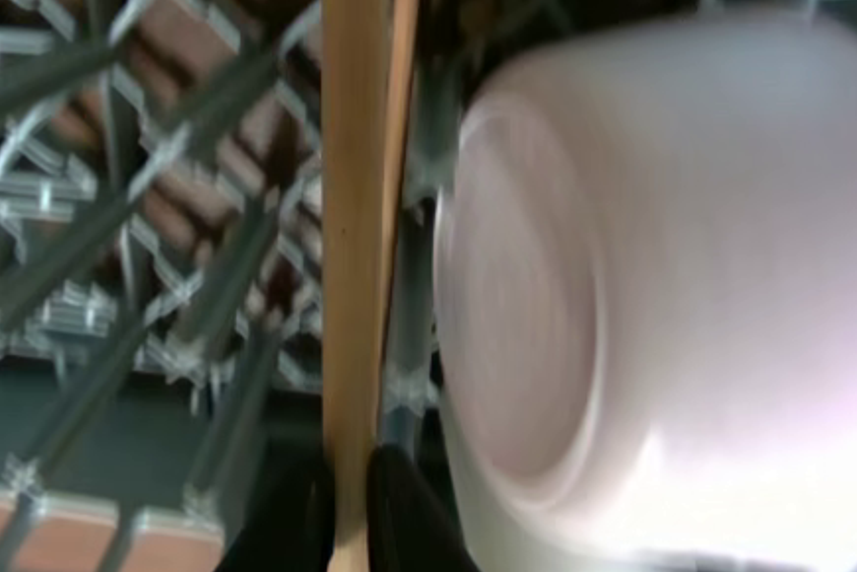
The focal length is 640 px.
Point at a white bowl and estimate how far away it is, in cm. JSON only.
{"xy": [690, 273], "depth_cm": 9.3}
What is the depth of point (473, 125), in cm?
14.9
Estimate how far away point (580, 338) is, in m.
0.105
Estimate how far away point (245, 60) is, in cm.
17.9
